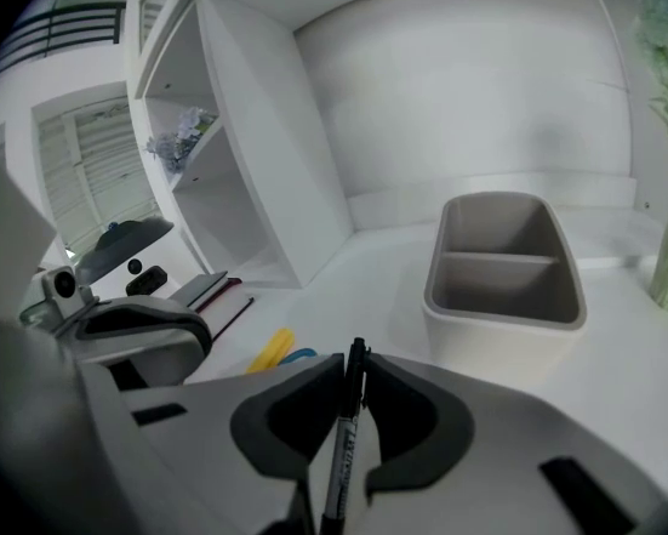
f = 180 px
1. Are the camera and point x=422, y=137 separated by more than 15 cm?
yes
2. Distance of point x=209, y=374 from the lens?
about 18.4 cm
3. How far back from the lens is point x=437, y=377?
about 6.4 cm
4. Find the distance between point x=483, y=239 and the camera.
about 13.6 cm
